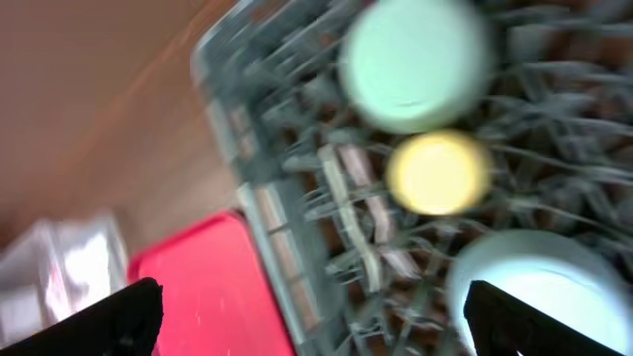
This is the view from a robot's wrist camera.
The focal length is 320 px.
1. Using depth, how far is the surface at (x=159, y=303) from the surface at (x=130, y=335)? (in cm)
1.5 cm
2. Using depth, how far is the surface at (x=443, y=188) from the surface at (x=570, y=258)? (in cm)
9.6 cm
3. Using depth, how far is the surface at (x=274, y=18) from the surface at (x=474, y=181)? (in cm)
26.1 cm
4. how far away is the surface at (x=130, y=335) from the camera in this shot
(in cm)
8.0 cm
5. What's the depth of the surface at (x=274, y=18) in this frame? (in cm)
34.0 cm
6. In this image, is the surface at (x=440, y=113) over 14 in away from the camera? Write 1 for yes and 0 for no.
0
